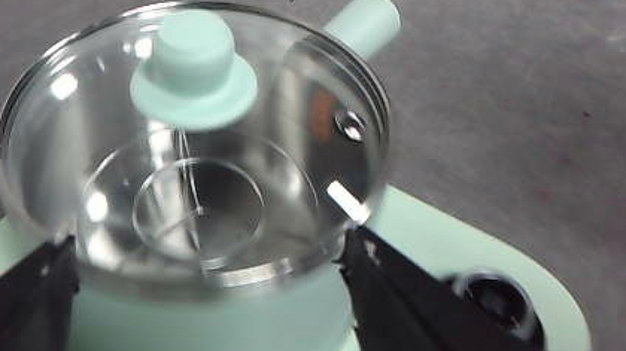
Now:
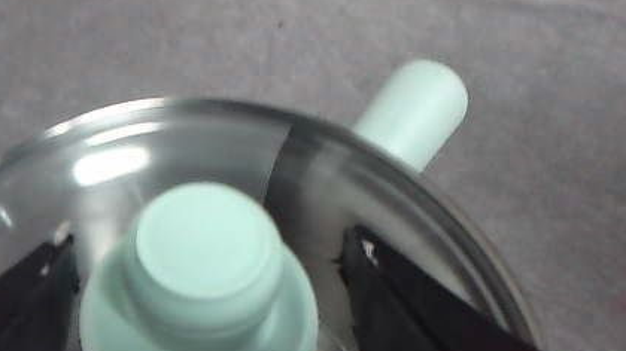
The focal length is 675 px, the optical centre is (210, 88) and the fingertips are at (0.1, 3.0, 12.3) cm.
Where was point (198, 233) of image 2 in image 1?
[191, 29]
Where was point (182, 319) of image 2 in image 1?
[180, 65]
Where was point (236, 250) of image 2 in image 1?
[211, 37]
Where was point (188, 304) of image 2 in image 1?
[182, 53]
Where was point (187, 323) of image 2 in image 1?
[183, 68]
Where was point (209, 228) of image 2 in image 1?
[198, 27]
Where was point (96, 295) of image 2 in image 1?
[138, 74]
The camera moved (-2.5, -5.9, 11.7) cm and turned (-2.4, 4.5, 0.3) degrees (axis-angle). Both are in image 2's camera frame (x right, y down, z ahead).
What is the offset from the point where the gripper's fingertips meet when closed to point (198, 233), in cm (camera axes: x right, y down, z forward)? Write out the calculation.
Match in image 1: (191, 29)
Lens distortion: small
Without the rotation = (191, 29) rotated by (2.4, -4.5, -0.3) degrees = (137, 0)
Parallax in y = 0 - 233 = -233 px
Pixels from centre = 0 - 88 = -88 px
Depth = (focal length * move down - pixels from centre * move ahead) / parallax = (675 * (-5.9) - (-88) * 11.7) / (-233) = (-3982.5 - (-1029.6)) / (-233) = -2952.9 / (-233) = 12.7 cm
Right of the camera = (x - centre x) * depth / focal length = (198 - 210) * 12.7 / 675 = -0.2 cm
Down from the camera = (y - centre y) * depth / focal length = (233 - 88) * 12.7 / 675 = 2.7 cm
Offset = (right, down, depth) - fingertips = (-0.2, 2.7, 12.7) - (0.1, 3.0, 12.3) = (-0.3, -0.3, 0.4) cm
Would the fingertips close on that exact spot? yes
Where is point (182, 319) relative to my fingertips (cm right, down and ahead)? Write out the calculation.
Match in image 1: (180, 65)
Lens distortion: small
Without the rotation = (180, 65) rotated by (2.4, -4.5, -0.3) degrees = (126, 37)
Parallax in y = 37 - 319 = -282 px
Pixels from centre = 37 - 88 = -51 px
Depth = (focal length * move down - pixels from centre * move ahead) / parallax = (675 * (-5.9) - (-51) * 11.7) / (-282) = (-3982.5 - (-596.7)) / (-282) = -3385.8 / (-282) = 12.0 cm
Right of the camera = (x - centre x) * depth / focal length = (182 - 210) * 12.0 / 675 = -0.5 cm
Down from the camera = (y - centre y) * depth / focal length = (319 - 88) * 12.0 / 675 = 4.1 cm
Offset = (right, down, depth) - fingertips = (-0.5, 4.1, 12.0) - (0.1, 3.0, 12.3) = (-0.6, 1.1, -0.3) cm
Would the fingertips close on that exact spot? yes
